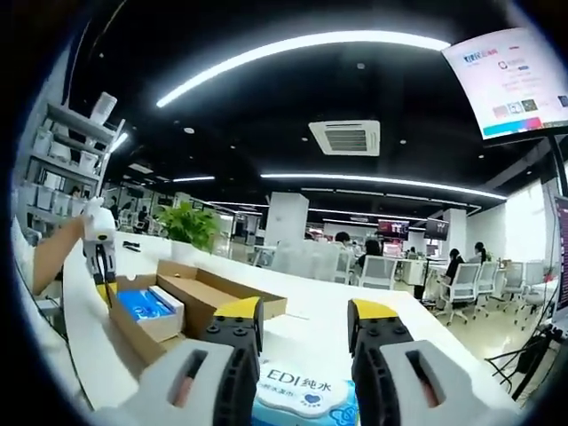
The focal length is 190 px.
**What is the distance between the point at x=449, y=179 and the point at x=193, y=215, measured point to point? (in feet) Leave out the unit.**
14.8

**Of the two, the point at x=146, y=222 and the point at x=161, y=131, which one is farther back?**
point at x=146, y=222

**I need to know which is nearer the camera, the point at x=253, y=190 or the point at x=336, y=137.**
point at x=336, y=137

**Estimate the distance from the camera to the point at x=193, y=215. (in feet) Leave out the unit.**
2.7

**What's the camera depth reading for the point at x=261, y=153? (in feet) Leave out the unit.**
11.7

